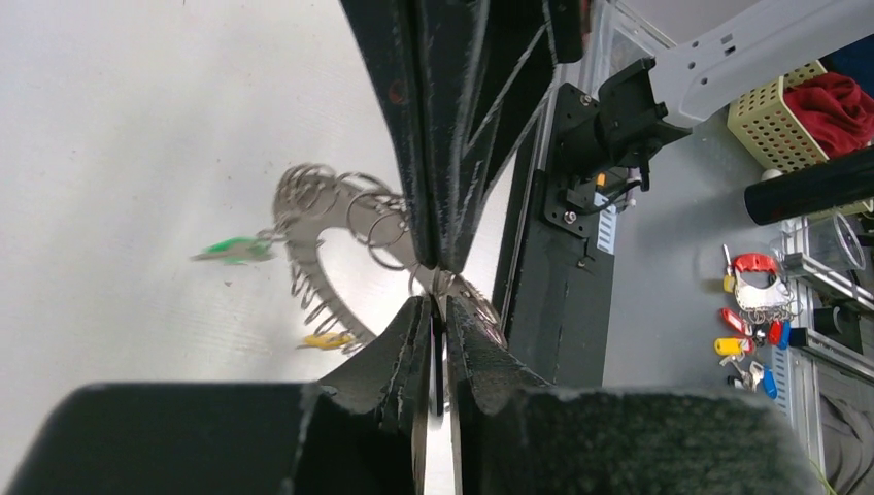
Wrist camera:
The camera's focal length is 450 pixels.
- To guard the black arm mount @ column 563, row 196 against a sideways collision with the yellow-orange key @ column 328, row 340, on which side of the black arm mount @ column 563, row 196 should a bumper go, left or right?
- left
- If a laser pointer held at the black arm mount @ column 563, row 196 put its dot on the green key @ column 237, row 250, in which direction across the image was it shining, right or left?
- left
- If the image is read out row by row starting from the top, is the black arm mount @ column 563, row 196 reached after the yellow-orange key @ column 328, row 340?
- no
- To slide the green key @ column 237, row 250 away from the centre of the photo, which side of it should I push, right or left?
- right
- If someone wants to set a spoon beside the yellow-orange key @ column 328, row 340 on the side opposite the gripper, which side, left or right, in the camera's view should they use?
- left
